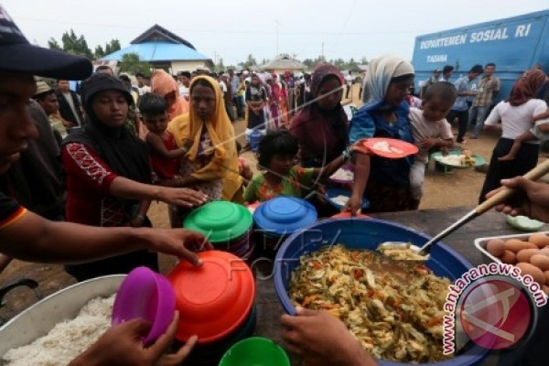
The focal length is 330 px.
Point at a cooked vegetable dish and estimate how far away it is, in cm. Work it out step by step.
Location: (376, 301)
Opposite edges: (299, 264), (450, 356)
Size in the image = sqrt((450 - 299)^2 + (356 - 264)^2) = 177 px
True size: about 49.1 cm
Distance from the camera = focal length * true size / size in the image = 330 * 49.1 / 177 = 91.5 cm
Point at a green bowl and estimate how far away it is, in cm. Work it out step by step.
Location: (220, 221)
Opposite edges: (183, 223), (252, 220)
Size in the image = sqrt((252 - 183)^2 + (223 - 220)^2) = 69 px
True size: about 21.6 cm
Distance from the camera = focal length * true size / size in the image = 330 * 21.6 / 69 = 103.3 cm
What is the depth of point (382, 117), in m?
1.581
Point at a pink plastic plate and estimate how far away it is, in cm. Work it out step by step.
Location: (145, 301)
Opposite edges: (131, 271), (160, 335)
Size in the image = sqrt((160 - 131)^2 + (335 - 271)^2) = 70 px
True size: about 15.8 cm
Distance from the camera = focal length * true size / size in the image = 330 * 15.8 / 70 = 74.5 cm
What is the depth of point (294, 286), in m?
0.960
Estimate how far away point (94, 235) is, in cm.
98.1
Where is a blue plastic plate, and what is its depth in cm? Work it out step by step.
Location: (284, 215)
Opposite edges: (253, 217), (316, 212)
Size in the image = sqrt((316 - 253)^2 + (217 - 212)^2) = 63 px
True size: about 21.8 cm
Distance from the camera = focal length * true size / size in the image = 330 * 21.8 / 63 = 114.2 cm
